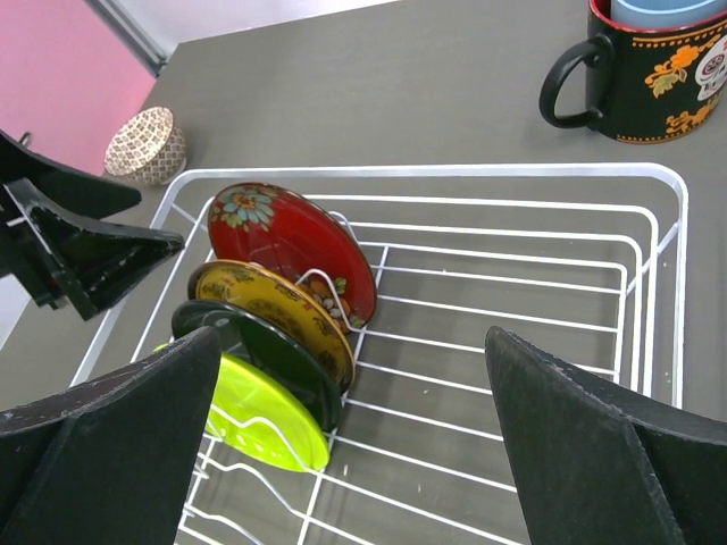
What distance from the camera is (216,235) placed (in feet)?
1.268

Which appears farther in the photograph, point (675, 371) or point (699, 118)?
point (699, 118)

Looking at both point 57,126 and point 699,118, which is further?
point 57,126

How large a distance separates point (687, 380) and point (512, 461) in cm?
24.5

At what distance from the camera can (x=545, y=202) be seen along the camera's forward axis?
38.8 cm

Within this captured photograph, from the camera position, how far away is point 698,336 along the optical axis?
30.3 cm

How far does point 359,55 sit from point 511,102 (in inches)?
9.17

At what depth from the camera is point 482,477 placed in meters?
0.315

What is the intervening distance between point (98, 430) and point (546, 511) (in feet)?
0.318

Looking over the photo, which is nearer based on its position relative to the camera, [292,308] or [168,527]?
[168,527]

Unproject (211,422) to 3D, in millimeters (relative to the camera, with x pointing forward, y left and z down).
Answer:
(354, 121, 117)

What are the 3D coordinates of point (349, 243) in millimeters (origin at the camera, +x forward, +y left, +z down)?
(315, 10, -23)

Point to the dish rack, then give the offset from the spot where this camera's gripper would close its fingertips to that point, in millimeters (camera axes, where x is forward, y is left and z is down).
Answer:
[453,172], offset (157, -66, -92)

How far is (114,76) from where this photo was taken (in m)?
0.731

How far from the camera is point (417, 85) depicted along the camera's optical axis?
1.693 ft

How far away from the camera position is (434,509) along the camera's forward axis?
0.318 metres

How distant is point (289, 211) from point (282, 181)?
0.212 meters

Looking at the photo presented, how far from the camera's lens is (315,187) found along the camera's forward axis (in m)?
0.504
